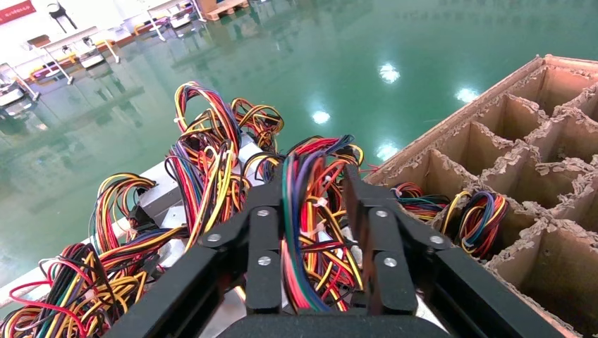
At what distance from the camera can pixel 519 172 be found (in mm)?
394

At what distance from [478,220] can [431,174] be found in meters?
0.125

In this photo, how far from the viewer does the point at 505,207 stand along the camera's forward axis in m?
0.294

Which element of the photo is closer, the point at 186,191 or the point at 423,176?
the point at 186,191

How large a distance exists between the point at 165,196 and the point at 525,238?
0.412 metres

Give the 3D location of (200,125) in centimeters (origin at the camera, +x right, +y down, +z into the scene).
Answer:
(-12.9, -6.2, 40.1)

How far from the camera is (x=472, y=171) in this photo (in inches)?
18.88

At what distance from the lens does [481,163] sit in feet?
1.492

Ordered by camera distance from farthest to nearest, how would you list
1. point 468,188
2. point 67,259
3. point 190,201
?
1. point 468,188
2. point 190,201
3. point 67,259

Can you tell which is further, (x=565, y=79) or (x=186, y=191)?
(x=565, y=79)

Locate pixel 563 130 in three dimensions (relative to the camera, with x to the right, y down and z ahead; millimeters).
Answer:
(358, -57, 413)

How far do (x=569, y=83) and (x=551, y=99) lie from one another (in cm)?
3.4

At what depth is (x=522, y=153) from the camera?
1.229 ft

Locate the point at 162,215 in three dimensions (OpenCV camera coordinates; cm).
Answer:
(-18.2, 5.7, 40.8)

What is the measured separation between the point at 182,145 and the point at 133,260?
4.70 inches

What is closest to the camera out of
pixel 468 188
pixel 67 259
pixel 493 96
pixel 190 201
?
pixel 67 259

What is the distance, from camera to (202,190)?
0.825 ft

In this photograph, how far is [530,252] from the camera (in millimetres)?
304

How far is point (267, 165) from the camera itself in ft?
0.911

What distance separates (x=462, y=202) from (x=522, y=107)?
0.694ft

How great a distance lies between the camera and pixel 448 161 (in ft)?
1.289

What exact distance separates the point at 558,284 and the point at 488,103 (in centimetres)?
25.6

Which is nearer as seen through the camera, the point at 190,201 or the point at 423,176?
the point at 190,201
